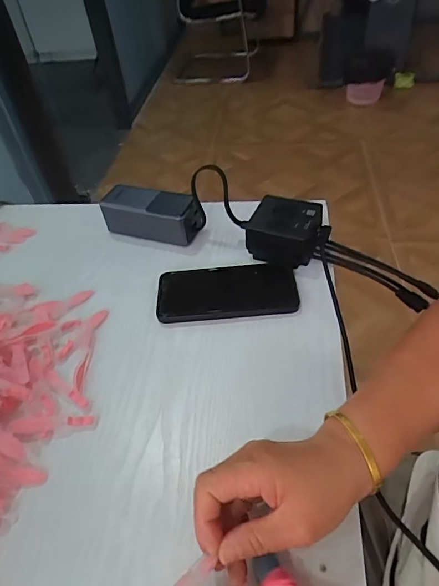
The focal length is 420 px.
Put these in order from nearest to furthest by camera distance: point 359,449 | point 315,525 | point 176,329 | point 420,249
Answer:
point 315,525 → point 359,449 → point 176,329 → point 420,249

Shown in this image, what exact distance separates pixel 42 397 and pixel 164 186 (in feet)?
7.627

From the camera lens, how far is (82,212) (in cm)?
64.7

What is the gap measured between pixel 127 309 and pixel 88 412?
13.4 centimetres

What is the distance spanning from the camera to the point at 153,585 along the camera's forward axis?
29.6cm

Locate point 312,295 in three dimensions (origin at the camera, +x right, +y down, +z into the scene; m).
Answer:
(0.106, 0.003, 0.477)

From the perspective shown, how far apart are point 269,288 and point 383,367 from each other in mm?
172

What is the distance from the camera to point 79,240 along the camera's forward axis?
606 millimetres

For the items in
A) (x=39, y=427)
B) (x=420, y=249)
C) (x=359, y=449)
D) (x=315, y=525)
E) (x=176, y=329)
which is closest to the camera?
(x=315, y=525)

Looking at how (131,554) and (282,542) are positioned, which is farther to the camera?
(131,554)

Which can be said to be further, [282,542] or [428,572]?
[428,572]

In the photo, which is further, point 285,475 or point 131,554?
point 131,554

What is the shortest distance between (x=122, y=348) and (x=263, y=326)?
15.3cm

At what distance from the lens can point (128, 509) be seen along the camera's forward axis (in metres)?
0.330

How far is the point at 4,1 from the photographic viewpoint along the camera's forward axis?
1.190m

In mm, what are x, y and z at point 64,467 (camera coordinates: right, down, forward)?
(-134, 151, 363)

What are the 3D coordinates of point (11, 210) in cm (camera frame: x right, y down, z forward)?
(-33.3, -13.3, 67.1)

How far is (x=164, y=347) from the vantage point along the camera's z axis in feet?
1.473

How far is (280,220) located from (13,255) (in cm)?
36.5

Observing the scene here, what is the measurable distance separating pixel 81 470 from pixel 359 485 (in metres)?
0.227

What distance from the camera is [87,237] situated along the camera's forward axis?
607mm

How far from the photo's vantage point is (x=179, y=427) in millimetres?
377

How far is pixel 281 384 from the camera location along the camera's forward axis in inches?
15.76
